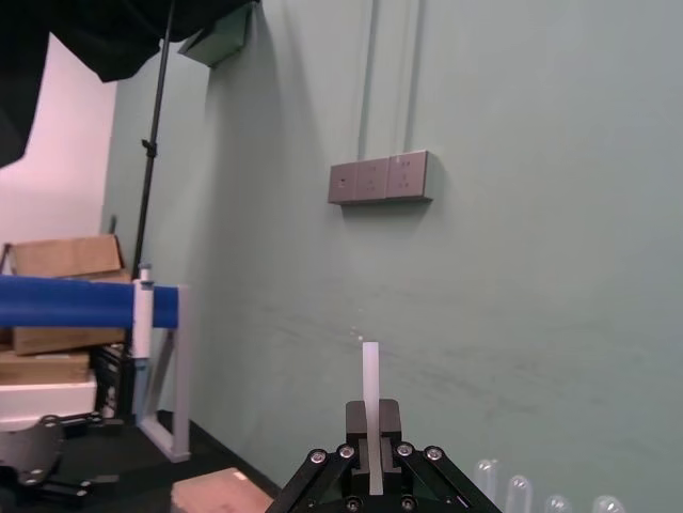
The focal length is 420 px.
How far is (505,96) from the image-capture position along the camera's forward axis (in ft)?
2.357

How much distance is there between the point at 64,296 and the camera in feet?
1.947

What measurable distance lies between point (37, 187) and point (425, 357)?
244.2 cm

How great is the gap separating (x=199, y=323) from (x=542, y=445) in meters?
1.155

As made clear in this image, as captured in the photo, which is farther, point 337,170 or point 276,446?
point 276,446

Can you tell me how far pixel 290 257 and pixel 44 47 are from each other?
0.887 metres

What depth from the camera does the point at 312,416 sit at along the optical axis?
996mm

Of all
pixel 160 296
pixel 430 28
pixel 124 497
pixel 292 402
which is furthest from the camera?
pixel 292 402

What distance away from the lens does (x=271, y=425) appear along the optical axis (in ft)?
3.619

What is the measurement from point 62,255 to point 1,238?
2.936 ft

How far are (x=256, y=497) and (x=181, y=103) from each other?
1661 millimetres

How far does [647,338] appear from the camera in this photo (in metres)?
0.547

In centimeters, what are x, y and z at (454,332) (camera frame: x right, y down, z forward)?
(19.3, 12.4, 74.9)

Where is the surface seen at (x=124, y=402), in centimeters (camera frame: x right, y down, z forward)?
(-60.4, 37.9, 113.8)

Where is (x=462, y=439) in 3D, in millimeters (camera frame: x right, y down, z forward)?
(200, 302, 716)

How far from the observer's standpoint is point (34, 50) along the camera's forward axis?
111.9 cm

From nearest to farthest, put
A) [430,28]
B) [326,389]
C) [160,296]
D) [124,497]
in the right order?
[124,497]
[160,296]
[430,28]
[326,389]

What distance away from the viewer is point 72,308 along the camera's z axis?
1.960 ft

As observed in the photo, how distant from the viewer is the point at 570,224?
628mm

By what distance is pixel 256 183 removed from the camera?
126.4cm

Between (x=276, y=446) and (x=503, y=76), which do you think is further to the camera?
(x=276, y=446)

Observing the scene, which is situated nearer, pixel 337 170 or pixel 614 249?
pixel 614 249

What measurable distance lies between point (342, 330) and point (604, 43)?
2.305 ft
